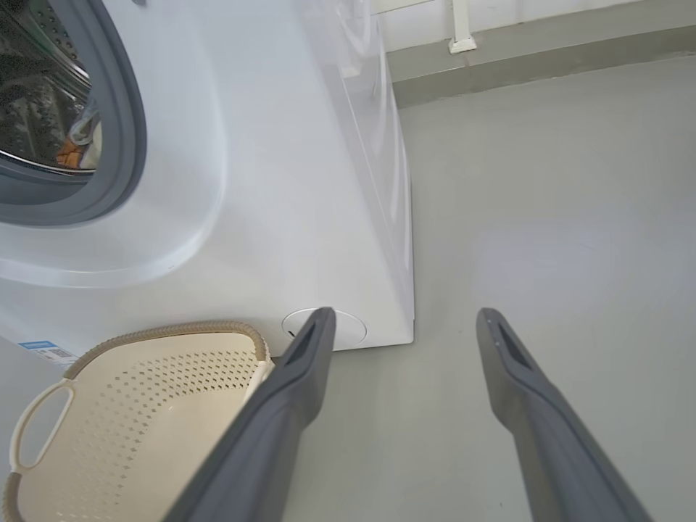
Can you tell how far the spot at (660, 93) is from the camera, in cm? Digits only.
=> 68.4
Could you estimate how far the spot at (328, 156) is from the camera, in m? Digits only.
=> 0.267
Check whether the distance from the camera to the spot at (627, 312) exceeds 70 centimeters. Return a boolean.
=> false
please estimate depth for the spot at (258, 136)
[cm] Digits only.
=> 26.3
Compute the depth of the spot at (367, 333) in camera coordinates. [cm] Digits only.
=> 44.9
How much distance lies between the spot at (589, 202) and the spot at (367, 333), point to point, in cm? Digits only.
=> 42.5
